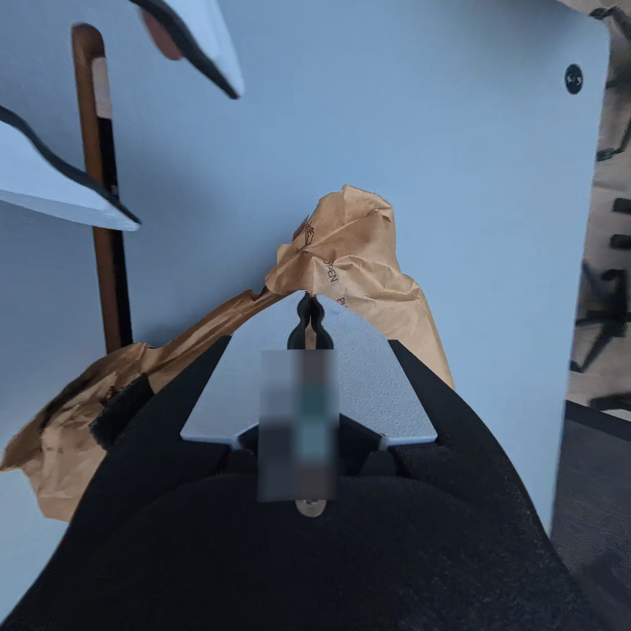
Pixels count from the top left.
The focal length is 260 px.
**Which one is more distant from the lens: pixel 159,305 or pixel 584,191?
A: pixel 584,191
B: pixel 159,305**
A

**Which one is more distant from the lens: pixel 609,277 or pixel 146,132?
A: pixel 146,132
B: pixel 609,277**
B

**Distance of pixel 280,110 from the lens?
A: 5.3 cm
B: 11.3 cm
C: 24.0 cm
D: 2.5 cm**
C

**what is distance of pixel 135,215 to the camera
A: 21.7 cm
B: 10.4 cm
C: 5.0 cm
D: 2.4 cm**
A

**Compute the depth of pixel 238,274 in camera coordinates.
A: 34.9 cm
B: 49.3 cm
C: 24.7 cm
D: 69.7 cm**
C

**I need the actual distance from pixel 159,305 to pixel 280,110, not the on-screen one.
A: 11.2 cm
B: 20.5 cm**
B

